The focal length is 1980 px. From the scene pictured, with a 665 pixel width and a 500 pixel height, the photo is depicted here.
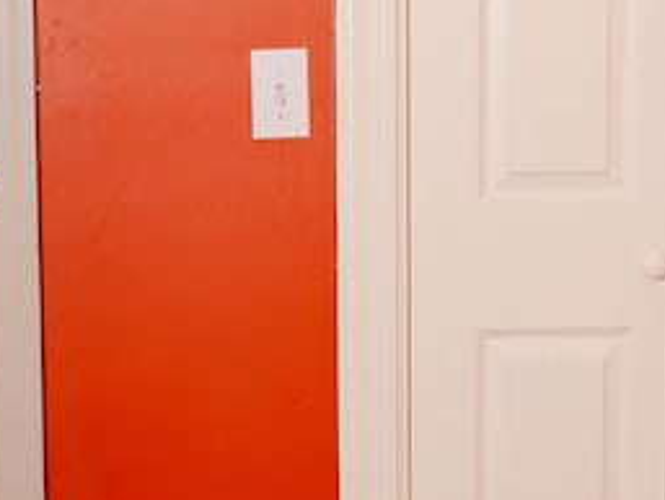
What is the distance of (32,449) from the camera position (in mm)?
3249

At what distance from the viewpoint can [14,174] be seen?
124 inches

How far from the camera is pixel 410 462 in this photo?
2681 mm

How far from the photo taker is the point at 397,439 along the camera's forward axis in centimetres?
267

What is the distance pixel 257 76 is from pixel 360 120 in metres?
0.15

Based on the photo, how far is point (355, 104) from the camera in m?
2.61

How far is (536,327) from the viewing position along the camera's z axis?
266cm

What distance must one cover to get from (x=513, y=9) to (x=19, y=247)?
100cm

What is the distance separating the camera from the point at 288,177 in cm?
264

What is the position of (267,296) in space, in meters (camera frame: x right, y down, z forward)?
(-0.09, 0.06, 2.66)

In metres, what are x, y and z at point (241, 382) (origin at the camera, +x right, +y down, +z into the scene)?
(-0.12, 0.18, 2.68)

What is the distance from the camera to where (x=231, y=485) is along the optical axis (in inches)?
106

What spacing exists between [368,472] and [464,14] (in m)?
0.62

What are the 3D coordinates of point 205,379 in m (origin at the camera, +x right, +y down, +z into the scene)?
(-0.17, 0.17, 2.68)

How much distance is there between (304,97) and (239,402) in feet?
1.38

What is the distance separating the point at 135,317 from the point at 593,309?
24.0 inches

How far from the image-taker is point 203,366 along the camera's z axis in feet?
8.76

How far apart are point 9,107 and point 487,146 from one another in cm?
89
